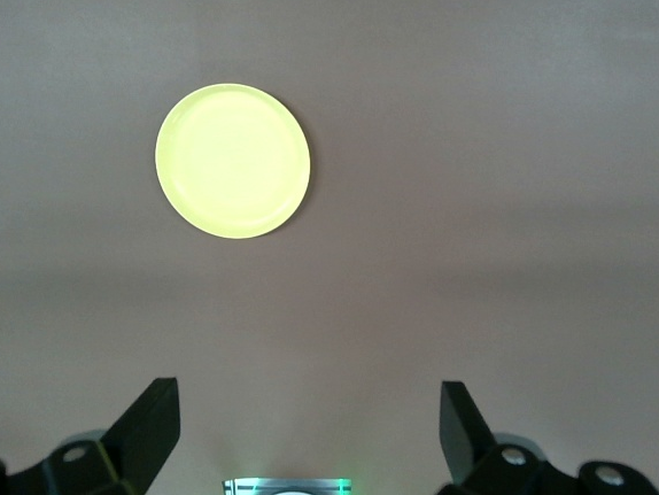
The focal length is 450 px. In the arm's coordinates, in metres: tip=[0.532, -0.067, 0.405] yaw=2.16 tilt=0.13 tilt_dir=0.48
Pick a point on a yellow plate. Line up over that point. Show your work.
Yellow plate: pixel (232, 156)
Where the gripper would land: (336, 199)
Gap right in the image ≈ -0.127 m
Gap up in the image ≈ 0.055 m
Image right, in the arm's axes = (cos(yaw), sin(yaw)) = (cos(2.16), sin(2.16)) = (-0.556, 0.831)
Image up, in the arm's axes = (-sin(yaw), cos(yaw)) = (-0.831, -0.556)
Move = gap right × image right + gap up × image up = -0.127 × (-0.556, 0.831) + 0.055 × (-0.831, -0.556) = (0.025, -0.136) m
Target = tip + move = (0.532, -0.067) + (0.025, -0.136) = (0.557, -0.203) m
Distance to move = √(0.025² + (-0.136)²) = 0.138 m
Lined up to begin with (within 0.02 m)? 0.138 ≥ 0.02, so no
